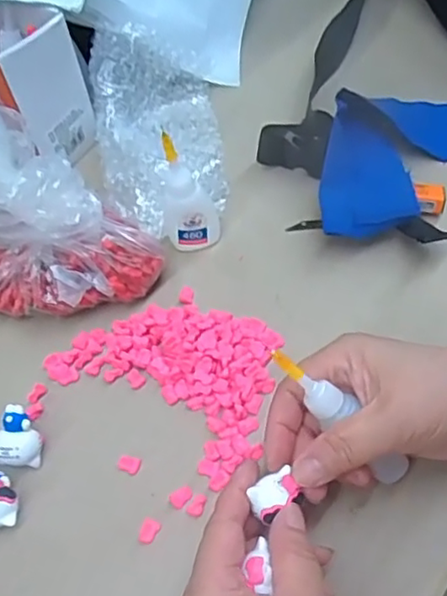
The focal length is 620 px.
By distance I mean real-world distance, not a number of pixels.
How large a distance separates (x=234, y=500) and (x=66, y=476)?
0.113 m

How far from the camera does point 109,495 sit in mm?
331

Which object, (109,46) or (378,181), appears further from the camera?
(109,46)

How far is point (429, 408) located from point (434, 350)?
36 millimetres

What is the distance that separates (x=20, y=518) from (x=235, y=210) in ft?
0.819

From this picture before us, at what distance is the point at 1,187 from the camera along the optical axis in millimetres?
364

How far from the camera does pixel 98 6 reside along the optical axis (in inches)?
19.26

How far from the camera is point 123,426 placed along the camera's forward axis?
35.9 centimetres

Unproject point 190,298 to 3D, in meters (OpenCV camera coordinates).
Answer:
(-0.020, 0.003, 0.409)

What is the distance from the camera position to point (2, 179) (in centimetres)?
36.6

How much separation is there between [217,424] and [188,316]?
0.260ft

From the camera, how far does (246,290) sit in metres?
0.409

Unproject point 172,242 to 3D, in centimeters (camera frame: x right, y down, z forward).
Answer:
(-3.4, -3.4, 43.8)

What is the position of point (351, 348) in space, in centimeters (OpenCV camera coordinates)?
(6.3, 2.6, 29.6)

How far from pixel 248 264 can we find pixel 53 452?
173mm

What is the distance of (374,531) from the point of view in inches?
12.13

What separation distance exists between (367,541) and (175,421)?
12.7 centimetres

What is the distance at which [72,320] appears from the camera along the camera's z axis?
408 mm

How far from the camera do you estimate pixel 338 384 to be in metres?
0.296
